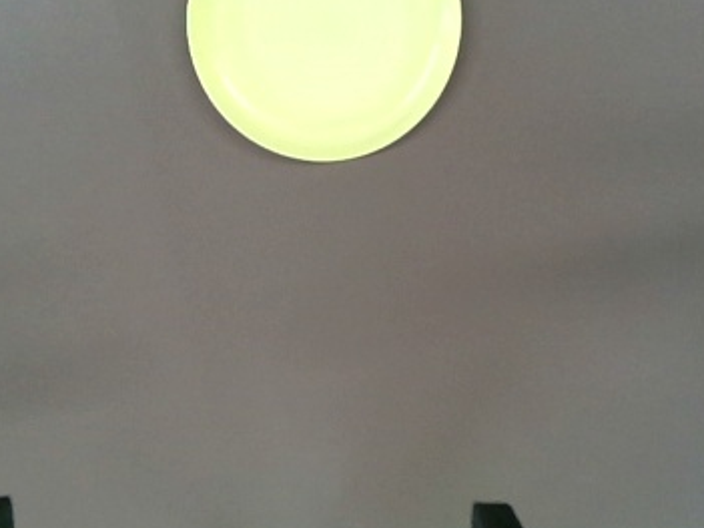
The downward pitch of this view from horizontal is 70°.
